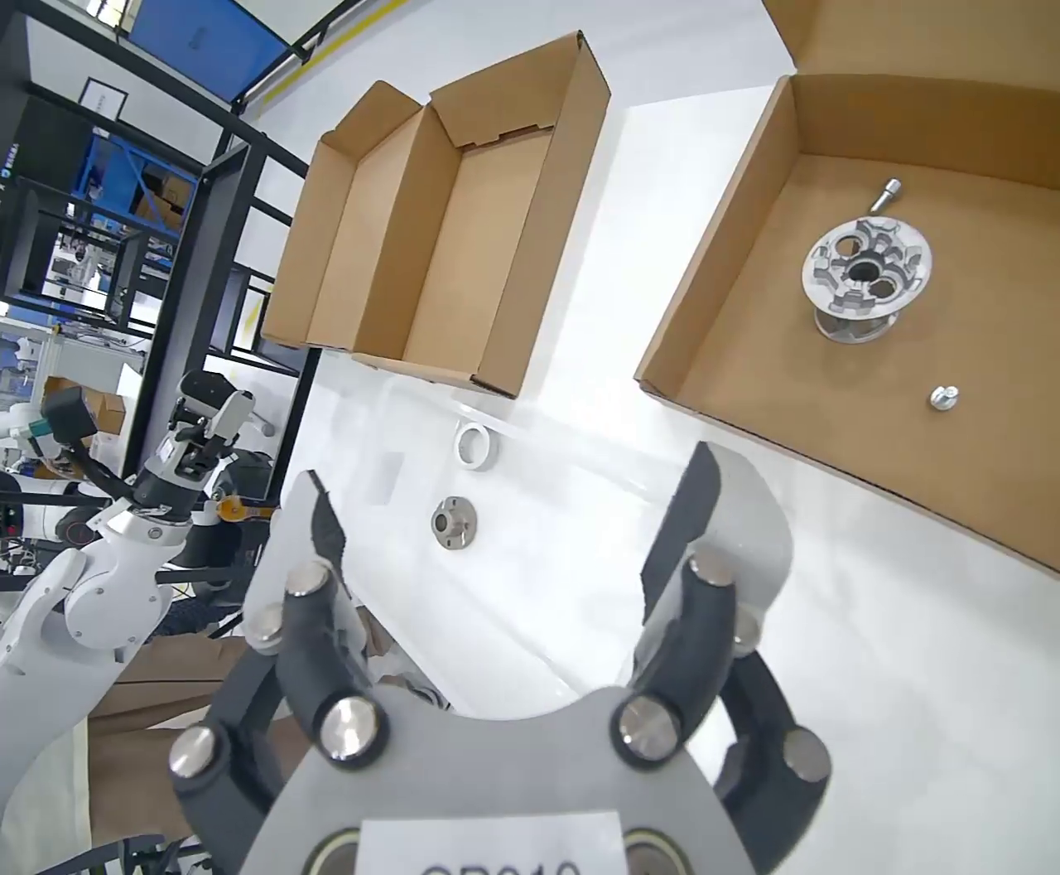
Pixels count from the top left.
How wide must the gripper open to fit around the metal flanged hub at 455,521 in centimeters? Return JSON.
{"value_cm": 4.8}
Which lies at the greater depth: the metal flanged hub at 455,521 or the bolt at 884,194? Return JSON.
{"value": "metal flanged hub"}
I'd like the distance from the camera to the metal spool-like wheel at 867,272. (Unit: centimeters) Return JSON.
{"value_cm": 20.0}
